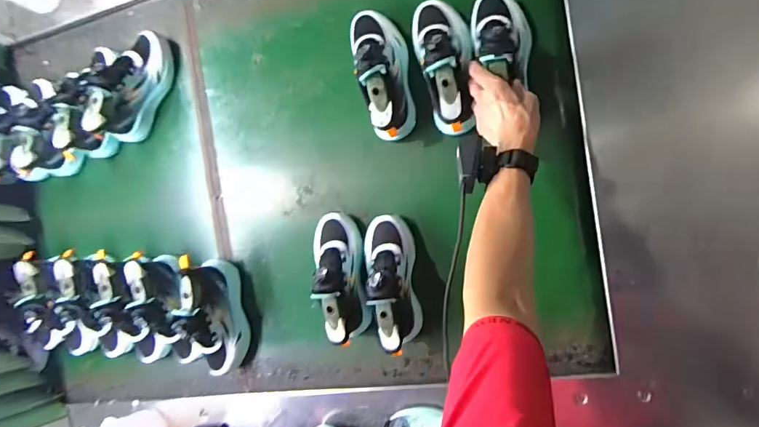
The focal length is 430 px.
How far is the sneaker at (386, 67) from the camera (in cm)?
68.4
